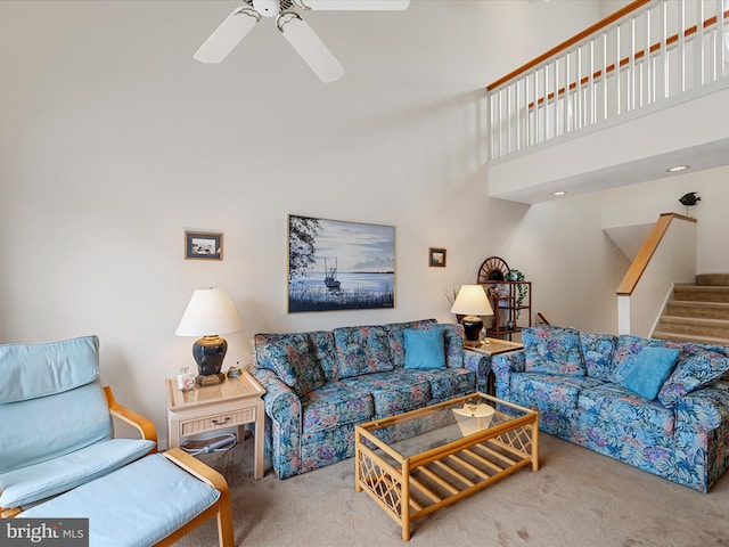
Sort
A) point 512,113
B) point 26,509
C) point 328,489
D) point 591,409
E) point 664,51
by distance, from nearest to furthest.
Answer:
point 26,509
point 328,489
point 591,409
point 664,51
point 512,113

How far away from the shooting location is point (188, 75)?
9.21ft

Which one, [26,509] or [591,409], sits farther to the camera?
[591,409]

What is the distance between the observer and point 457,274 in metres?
4.41

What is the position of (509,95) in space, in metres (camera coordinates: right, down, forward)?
(1.86, -2.28, 4.52)

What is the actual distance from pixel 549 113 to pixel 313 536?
17.5 feet

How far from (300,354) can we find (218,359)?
24.2 inches

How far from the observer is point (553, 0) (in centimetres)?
534

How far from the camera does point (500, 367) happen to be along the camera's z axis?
3.29 m

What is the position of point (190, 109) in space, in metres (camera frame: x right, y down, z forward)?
(-1.39, -1.31, 2.82)

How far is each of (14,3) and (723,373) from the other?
518 centimetres

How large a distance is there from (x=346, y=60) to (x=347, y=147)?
87 centimetres

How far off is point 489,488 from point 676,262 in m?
5.10

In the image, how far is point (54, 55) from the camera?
7.81 ft

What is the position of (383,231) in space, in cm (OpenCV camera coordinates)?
(20, -44, 377)

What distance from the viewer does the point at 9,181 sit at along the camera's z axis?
2.26 meters

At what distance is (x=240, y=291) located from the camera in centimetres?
302

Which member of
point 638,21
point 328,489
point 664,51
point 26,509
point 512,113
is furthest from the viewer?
point 638,21

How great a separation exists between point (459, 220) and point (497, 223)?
0.71 meters

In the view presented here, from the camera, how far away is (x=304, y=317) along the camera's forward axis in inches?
132

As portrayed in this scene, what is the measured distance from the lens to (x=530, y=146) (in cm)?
408

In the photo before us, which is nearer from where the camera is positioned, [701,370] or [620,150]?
[701,370]

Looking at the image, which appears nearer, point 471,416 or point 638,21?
point 471,416
